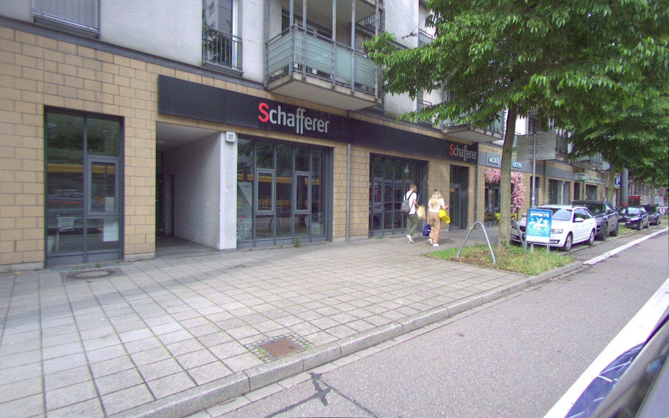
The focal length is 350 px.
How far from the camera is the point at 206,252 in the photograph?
8696 mm

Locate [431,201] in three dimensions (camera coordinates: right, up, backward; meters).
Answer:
(3.22, 0.10, -10.99)

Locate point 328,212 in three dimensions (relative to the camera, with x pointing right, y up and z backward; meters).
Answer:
(-0.04, -0.23, -11.42)

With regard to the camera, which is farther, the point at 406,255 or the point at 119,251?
the point at 406,255

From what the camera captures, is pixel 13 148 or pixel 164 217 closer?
pixel 13 148

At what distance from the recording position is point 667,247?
12050mm

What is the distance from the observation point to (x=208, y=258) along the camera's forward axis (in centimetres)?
786

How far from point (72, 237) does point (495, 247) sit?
35.9 ft

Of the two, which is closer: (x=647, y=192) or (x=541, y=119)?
(x=541, y=119)

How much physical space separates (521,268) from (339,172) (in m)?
5.79

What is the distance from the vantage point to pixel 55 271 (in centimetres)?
631

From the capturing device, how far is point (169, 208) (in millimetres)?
12626

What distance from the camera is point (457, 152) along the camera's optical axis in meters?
15.4

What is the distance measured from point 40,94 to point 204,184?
3953mm

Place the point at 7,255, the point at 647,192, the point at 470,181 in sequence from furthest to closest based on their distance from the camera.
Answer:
the point at 647,192 → the point at 470,181 → the point at 7,255

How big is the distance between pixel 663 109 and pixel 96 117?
75.2 feet

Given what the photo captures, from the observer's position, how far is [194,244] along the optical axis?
1000 centimetres

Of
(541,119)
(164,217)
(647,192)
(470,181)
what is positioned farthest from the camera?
(647,192)

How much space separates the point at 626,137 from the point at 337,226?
1607cm

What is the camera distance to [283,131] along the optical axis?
975 cm

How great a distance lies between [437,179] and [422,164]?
911 millimetres

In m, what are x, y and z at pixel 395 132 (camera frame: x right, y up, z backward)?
(2.40, 2.55, -12.71)

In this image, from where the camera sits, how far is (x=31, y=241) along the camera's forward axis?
6334mm
